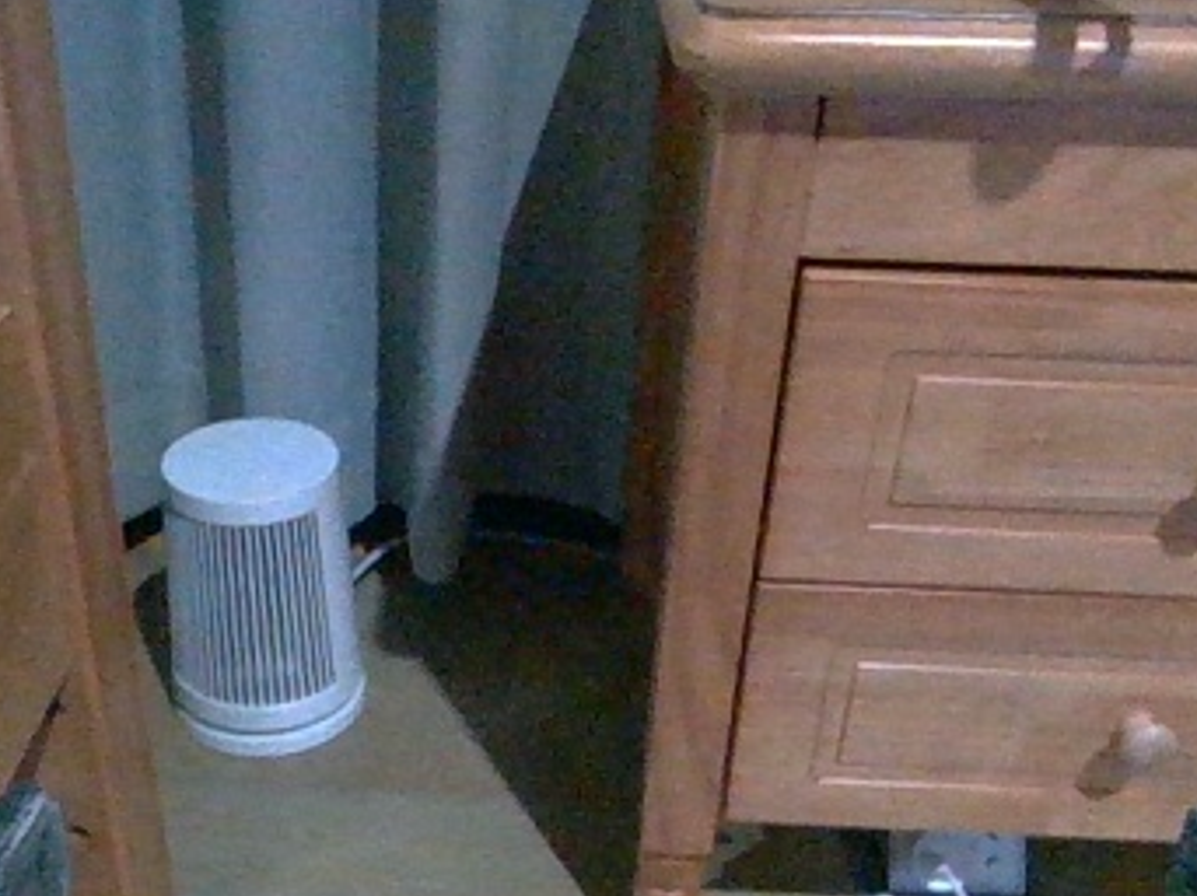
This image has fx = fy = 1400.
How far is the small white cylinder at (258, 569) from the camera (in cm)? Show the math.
Actual size ≈ 22.3 cm
Endpoints: (245, 420), (275, 754)
Size in the image = √((275 - 245)² + (754 - 420)²) = 335 px
Depth = focal length × actual size / size in the image = 1400 × 22.3 / 335 = 93.2 cm
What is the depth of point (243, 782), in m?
0.94
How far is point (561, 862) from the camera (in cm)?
87.0
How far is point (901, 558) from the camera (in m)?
0.63
